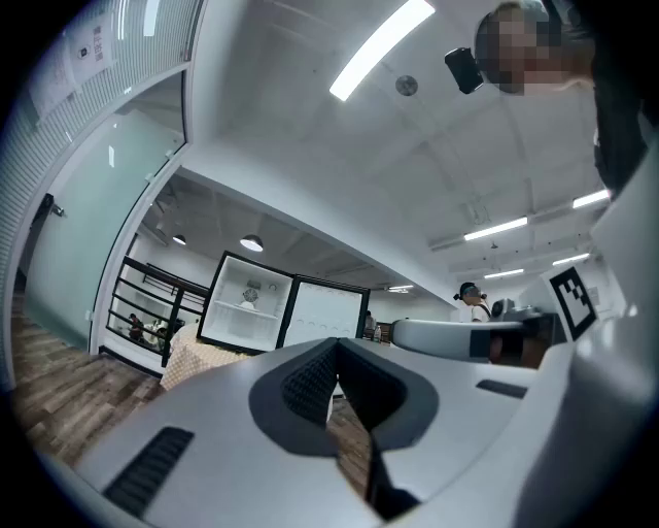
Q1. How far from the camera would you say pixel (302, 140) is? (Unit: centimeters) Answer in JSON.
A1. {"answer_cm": 192.0}

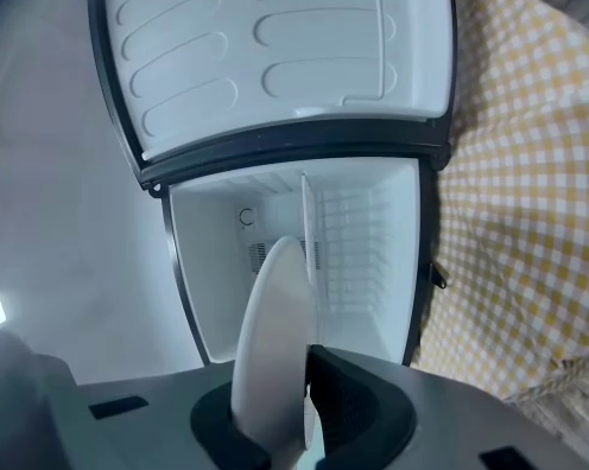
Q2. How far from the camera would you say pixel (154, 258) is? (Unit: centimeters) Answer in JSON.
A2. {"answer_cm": 123.5}

